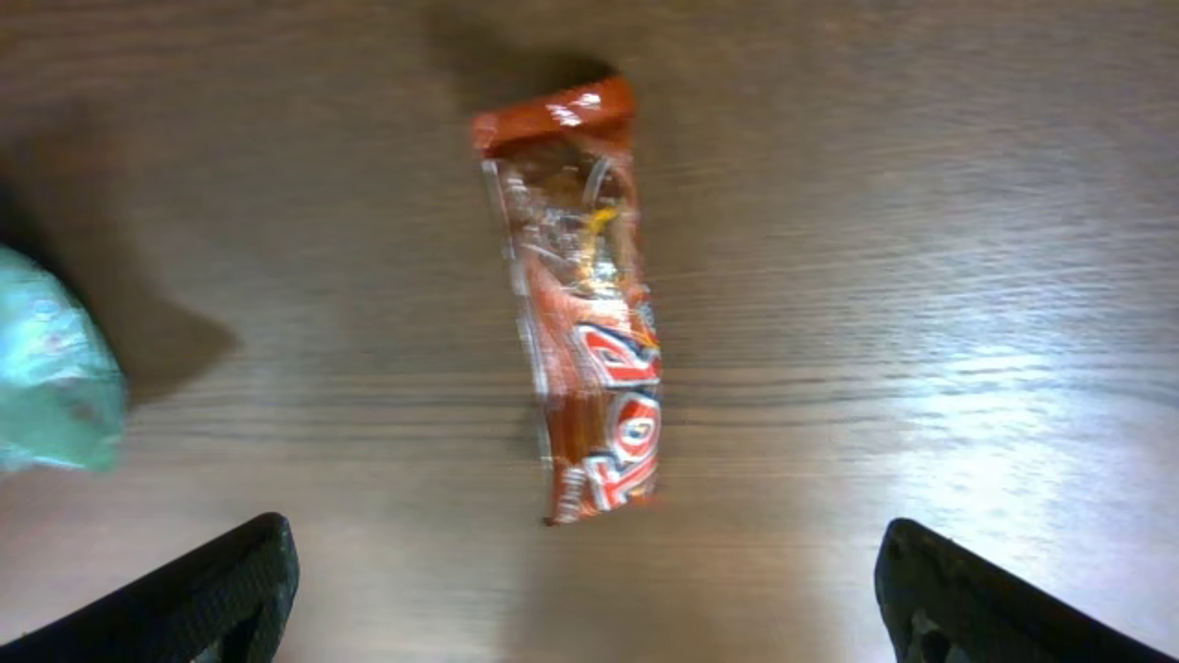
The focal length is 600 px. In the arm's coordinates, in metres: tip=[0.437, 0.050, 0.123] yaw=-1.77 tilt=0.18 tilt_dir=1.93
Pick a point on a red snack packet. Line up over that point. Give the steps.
Red snack packet: pixel (549, 140)
Spot straight below the gripper: (640, 263)
Gap right in the picture ~ -0.027 m
Gap up in the picture ~ 0.038 m
Picture right, in the arm's axes = (cos(yaw), sin(yaw)) = (cos(-1.77), sin(-1.77)) = (-0.198, -0.980)
Picture up, in the arm's axes = (-sin(yaw), cos(yaw)) = (0.980, -0.198)
Move = gap right * picture right + gap up * picture up = -0.027 * (-0.198, -0.980) + 0.038 * (0.980, -0.198) = (0.043, 0.019) m
New position = tip + move = (0.437, 0.050) + (0.043, 0.019) = (0.480, 0.069) m
Distance to move = sqrt(0.043**2 + 0.019**2) = 0.047 m
Lined up before the move (within 0.02 m)? 0.047 >= 0.02, so no
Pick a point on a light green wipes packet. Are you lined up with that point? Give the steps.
Light green wipes packet: pixel (63, 385)
Spot straight below the gripper: (640, 263)
Gap right in the picture ~ -0.243 m
Gap up in the picture ~ -0.071 m
Picture right, in the arm's axes = (cos(yaw), sin(yaw)) = (cos(-1.77), sin(-1.77)) = (-0.198, -0.980)
Picture up, in the arm's axes = (-sin(yaw), cos(yaw)) = (0.980, -0.198)
Move = gap right * picture right + gap up * picture up = -0.243 * (-0.198, -0.980) + (-0.071) * (0.980, -0.198) = (-0.021, 0.252) m
New position = tip + move = (0.437, 0.050) + (-0.021, 0.252) = (0.416, 0.302) m
Distance to move = sqrt((-0.021)**2 + 0.252**2) = 0.253 m
Lined up (within 0.02 m)? 0.253 >= 0.02, so no
